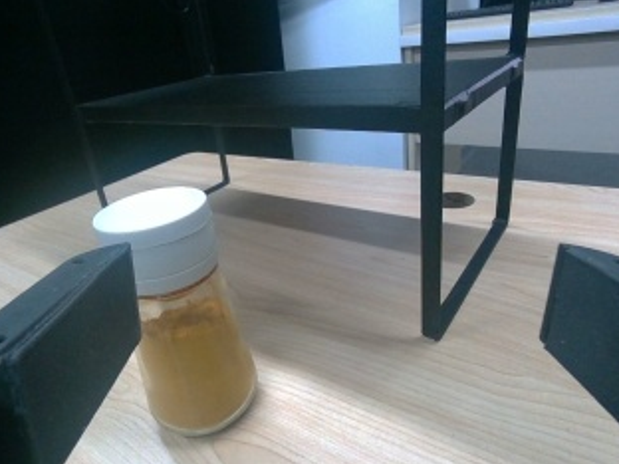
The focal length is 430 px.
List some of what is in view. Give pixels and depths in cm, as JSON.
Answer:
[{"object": "spice jar", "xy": [179, 310], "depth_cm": 24.9}]

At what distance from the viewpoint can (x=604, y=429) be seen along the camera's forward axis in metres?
0.256

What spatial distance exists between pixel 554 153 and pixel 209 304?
63.40 inches

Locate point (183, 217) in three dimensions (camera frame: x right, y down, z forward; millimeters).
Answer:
(-68, -8, 231)

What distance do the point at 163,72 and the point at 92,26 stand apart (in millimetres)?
209

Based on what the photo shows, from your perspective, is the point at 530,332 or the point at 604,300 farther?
the point at 530,332

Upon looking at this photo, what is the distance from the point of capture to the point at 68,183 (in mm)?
979

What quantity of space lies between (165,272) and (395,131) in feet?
0.555

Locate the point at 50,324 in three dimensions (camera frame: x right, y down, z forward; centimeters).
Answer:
(-3.9, 1.4, 6.3)

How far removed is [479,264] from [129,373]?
0.334 metres

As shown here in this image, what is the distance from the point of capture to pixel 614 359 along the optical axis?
0.248 feet

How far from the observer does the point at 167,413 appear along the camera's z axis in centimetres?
27.6

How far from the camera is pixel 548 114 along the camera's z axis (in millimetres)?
1458

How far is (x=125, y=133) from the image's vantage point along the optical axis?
1.093 meters

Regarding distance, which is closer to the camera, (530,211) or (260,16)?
(530,211)

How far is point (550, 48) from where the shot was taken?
136.6 centimetres

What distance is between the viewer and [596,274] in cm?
7.9
